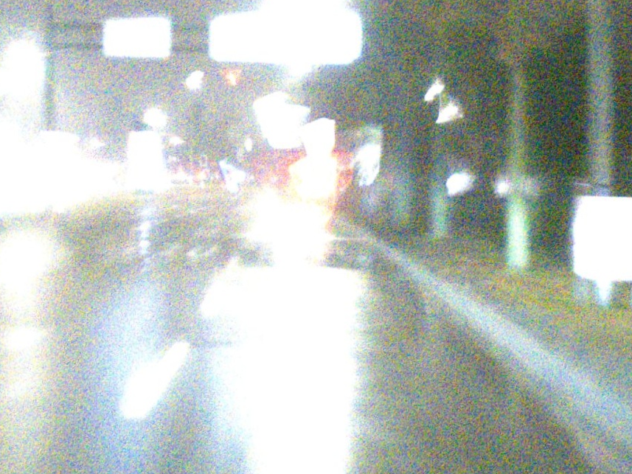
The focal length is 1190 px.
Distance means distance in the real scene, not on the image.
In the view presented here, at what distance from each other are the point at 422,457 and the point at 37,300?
28.1ft

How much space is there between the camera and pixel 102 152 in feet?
141

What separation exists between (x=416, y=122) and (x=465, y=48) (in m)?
16.3

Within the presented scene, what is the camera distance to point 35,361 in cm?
969

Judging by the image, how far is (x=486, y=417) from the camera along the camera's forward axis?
7833 millimetres

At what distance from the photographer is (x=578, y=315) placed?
1211 centimetres

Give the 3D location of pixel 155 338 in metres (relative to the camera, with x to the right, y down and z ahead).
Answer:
(-5.74, 3.47, 43.10)

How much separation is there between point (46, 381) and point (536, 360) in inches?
158

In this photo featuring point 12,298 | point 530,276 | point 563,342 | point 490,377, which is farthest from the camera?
point 530,276

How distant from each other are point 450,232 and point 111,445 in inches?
844

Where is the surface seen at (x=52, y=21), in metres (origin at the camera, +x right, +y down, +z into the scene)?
(-9.33, -7.28, 42.01)

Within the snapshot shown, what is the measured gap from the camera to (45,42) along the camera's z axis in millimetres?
41772

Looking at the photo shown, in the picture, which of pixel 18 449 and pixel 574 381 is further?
pixel 574 381

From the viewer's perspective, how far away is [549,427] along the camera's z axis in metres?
7.52

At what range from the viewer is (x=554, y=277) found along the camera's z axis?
17.4 m

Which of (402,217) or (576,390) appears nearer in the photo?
(576,390)

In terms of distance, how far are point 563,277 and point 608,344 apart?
7706mm

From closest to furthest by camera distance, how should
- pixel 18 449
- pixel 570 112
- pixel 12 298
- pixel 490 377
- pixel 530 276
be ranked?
pixel 18 449
pixel 490 377
pixel 12 298
pixel 530 276
pixel 570 112

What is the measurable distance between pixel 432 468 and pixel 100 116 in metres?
37.1

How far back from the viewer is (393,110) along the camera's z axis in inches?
1682

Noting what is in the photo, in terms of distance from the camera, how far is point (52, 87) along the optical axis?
139 feet

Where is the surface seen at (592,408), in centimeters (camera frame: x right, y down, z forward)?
(190, 111, 823)
